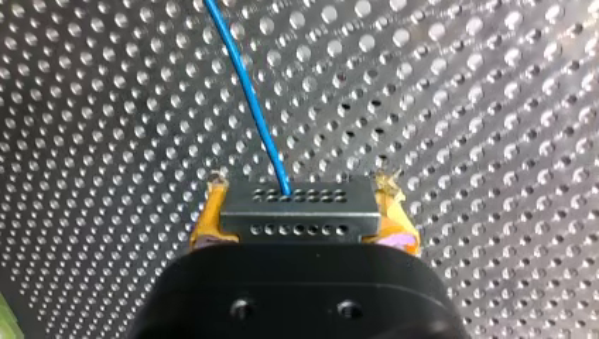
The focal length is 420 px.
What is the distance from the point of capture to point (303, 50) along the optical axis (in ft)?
0.884

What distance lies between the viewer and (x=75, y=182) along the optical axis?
14.64 inches

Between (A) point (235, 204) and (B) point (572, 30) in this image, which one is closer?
(A) point (235, 204)

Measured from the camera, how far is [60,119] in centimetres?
34.3

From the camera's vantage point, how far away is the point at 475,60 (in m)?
0.247

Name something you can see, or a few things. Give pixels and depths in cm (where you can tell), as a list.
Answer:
- blue cable (256, 112)
- grey connector (297, 212): 10.8 cm
- perforated table (458, 85): 25.6 cm

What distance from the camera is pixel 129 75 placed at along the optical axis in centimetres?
30.8

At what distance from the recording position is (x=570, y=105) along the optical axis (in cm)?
24.7

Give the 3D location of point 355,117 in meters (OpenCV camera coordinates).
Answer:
(0.036, -0.042, 0.281)

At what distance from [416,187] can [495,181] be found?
0.050m

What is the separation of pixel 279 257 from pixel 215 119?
0.238m

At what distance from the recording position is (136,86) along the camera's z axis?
1.022 feet

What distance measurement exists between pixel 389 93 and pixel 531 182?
0.110 m

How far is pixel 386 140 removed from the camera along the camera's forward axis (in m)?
0.284

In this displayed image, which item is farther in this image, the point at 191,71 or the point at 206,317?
the point at 191,71

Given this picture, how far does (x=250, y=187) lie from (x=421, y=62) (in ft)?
0.580

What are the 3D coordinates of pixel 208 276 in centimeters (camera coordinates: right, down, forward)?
(-1.8, 1.8, 8.0)

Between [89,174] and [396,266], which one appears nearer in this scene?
[396,266]
